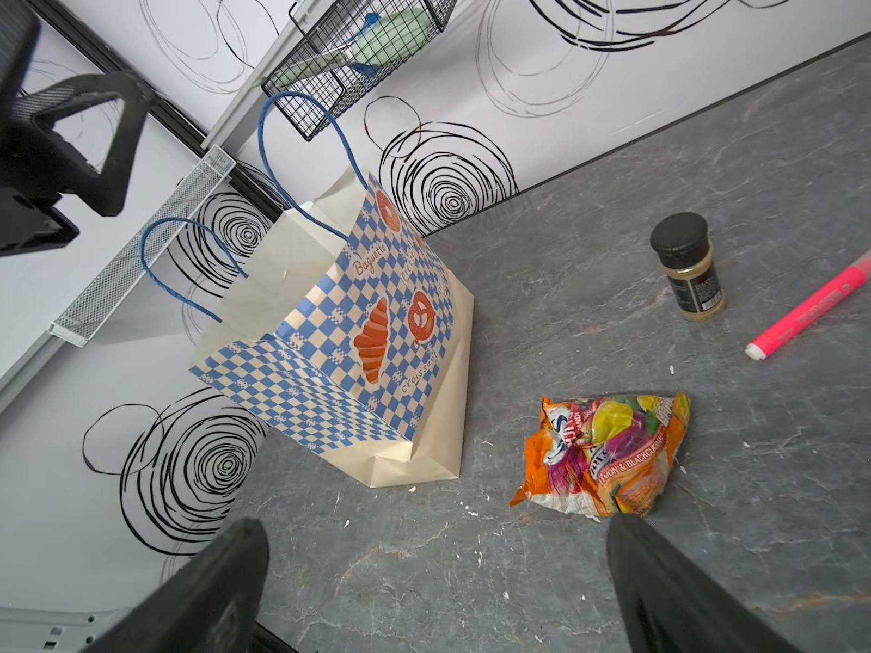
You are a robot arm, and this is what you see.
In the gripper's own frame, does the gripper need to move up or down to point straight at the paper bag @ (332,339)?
down
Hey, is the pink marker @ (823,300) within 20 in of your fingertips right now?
Yes
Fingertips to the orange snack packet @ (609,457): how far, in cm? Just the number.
24.4
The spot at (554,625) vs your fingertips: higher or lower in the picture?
Lower
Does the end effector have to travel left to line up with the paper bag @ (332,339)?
Yes
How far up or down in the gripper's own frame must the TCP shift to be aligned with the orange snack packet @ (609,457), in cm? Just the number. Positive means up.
-13.1
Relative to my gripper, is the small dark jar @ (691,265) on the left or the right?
right
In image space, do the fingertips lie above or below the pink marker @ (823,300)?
Below
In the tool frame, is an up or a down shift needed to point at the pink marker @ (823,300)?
down
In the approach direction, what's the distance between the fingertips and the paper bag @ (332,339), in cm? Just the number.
20.8
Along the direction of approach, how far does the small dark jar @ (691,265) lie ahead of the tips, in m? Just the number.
0.232
